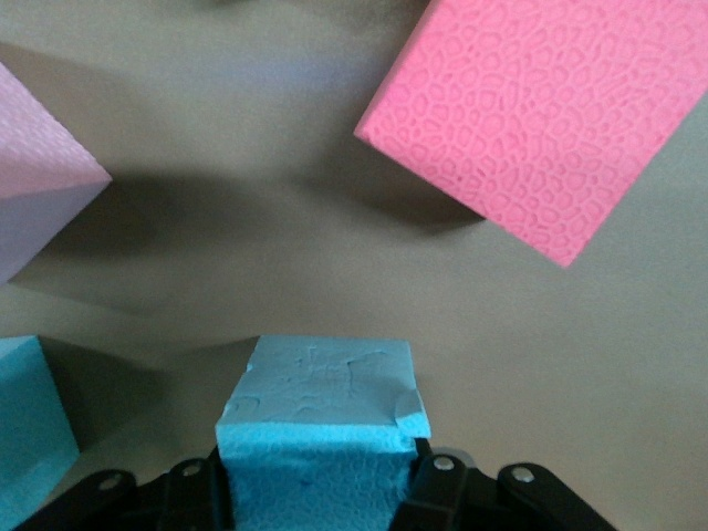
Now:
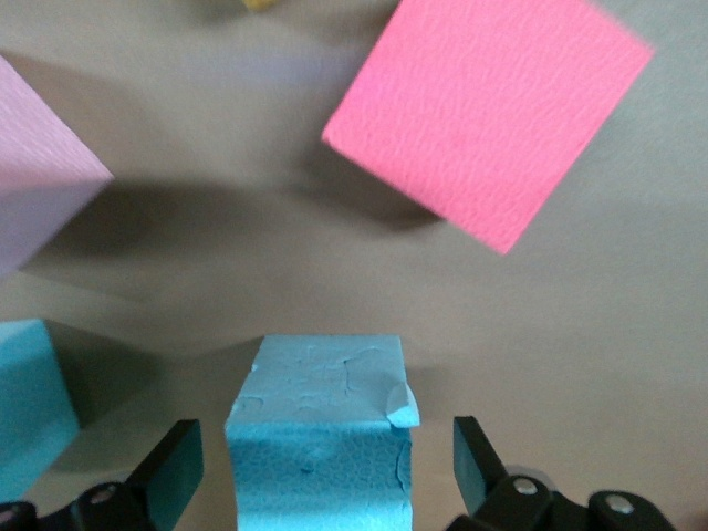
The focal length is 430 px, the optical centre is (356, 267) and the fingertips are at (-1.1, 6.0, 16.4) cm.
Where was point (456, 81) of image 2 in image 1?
[519, 67]
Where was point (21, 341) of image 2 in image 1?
[15, 360]
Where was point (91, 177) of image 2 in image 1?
[87, 180]
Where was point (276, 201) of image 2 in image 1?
[291, 204]
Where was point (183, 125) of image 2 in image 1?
[189, 121]
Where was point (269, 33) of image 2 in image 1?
[285, 17]
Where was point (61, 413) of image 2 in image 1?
[58, 435]
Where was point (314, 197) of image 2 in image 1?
[334, 199]
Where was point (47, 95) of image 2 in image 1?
[36, 89]
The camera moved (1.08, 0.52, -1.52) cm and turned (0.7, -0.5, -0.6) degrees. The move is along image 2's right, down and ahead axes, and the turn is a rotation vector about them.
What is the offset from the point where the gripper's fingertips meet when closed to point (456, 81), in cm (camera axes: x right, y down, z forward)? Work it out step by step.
In image 1: (519, 67)
Lens distortion: small
Without the rotation = (519, 67) rotated by (-0.7, 0.5, 0.6) degrees = (524, 74)
Parallax in x = 524 - 456 = 68 px
Pixels from centre = 524 - 356 = 168 px
Depth = (focal length × move right - pixels from centre × move ahead) / parallax = (430 × 1.08 - 168 × (-1.52)) / 68 = (464.4 - (-255.36)) / 68 = 719.76 / 68 = 10.6 cm
Right of the camera = (x - centre x) × depth / focal length = (456 - 356) × 10.6 / 430 = 2.5 cm
Down from the camera = (y - centre y) × depth / focal length = (81 - 267) × 10.6 / 430 = -4.6 cm
From the fingertips = (right, down, depth) - fingertips = (2.5, -4.6, 10.6) - (-1.1, 6.0, 16.4) = (3.6, -10.6, -5.8) cm
If I closed now, would that point be between the fingertips? no
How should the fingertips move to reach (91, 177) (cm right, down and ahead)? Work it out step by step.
In image 1: (87, 180)
Lens distortion: small
Without the rotation = (87, 180) rotated by (-0.7, 0.5, 0.6) degrees = (94, 183)
Parallax in y = 183 - 177 = 6 px, too small to triangulate
Estimated depth ≈ 15.4 cm
Right of the camera = (x - centre x) × depth / focal length = (91 - 356) × 15.4 / 430 = -9.5 cm
Down from the camera = (y - centre y) × depth / focal length = (177 - 267) × 15.4 / 430 = -3.2 cm
From the fingertips = (right, down, depth) - fingertips = (-9.5, -3.2, 15.4) - (-1.1, 6.0, 16.4) = (-8.4, -9.2, -1.0) cm
If I closed now, would that point be between the fingertips? no
